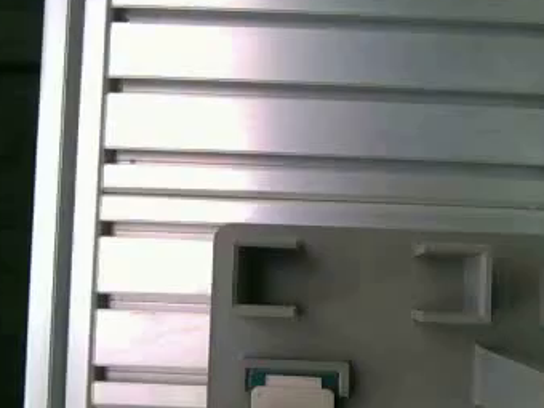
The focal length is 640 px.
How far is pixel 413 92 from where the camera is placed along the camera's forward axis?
13.90 inches

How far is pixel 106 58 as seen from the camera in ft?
1.221

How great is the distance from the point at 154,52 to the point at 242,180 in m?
0.087

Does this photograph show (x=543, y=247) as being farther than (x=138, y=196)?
No

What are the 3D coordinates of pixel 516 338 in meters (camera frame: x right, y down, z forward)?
(0.130, 0.071, 0.324)

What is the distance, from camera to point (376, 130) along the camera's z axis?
0.352 metres

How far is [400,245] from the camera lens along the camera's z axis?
0.336m

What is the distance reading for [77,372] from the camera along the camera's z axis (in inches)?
13.83

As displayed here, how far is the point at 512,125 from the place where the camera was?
0.345 meters

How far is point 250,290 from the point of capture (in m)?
0.335

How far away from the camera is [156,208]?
1.179ft

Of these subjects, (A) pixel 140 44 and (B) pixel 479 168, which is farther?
(A) pixel 140 44

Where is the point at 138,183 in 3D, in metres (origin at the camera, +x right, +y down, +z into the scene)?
(-0.073, -0.011, 0.362)

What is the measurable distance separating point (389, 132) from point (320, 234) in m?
0.069

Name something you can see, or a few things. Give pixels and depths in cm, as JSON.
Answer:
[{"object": "holder", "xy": [432, 404], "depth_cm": 32.4}]

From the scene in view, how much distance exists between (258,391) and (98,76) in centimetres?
19.5

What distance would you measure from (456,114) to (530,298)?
0.108 meters
